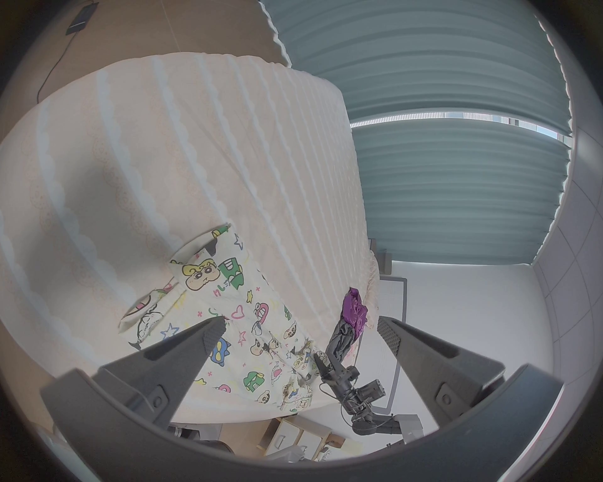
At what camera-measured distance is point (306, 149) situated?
1.397 feet

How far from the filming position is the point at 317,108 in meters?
0.508

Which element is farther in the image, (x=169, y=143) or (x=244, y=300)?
(x=244, y=300)

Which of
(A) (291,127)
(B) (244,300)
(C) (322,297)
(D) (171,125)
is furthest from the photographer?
(C) (322,297)

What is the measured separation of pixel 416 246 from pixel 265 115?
2.174 m

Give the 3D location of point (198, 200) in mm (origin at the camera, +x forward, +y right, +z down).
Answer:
(182, -129, -51)

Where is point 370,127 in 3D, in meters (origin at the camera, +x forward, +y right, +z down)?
(1.143, 0.593, -0.967)

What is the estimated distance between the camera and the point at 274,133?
307 mm

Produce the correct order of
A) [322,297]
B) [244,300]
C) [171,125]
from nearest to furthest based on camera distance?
[171,125]
[244,300]
[322,297]

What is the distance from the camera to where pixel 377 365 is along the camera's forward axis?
1.225 meters

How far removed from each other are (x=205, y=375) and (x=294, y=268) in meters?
0.277

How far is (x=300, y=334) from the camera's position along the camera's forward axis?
402 mm

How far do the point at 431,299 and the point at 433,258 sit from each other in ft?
1.938

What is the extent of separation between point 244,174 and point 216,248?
12.9 cm

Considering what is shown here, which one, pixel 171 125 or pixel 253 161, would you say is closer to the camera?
pixel 171 125

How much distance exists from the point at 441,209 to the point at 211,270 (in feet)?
6.436

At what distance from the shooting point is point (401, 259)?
2.075 meters

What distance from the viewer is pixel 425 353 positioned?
0.160 feet

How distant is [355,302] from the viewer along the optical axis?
80.8cm

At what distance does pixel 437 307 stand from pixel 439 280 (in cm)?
37.1

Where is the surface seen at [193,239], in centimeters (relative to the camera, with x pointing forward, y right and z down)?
(17.8, -13.2, -0.1)

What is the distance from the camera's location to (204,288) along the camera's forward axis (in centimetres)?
18.0

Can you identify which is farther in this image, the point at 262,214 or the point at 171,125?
the point at 262,214
